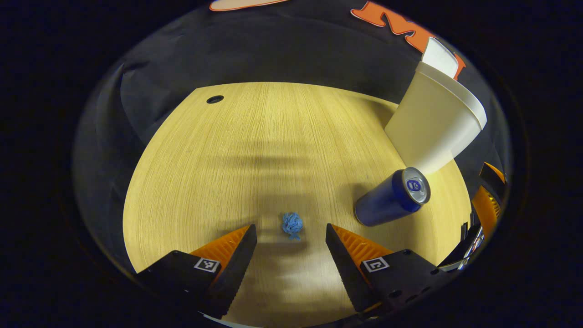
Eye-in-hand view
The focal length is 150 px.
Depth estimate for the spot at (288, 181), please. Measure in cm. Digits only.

20

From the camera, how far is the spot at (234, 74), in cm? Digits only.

32

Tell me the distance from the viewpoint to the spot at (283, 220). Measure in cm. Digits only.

17

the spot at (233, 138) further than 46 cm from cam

Nope.

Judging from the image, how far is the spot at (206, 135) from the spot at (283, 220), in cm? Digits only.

22

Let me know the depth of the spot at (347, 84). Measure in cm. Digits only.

37

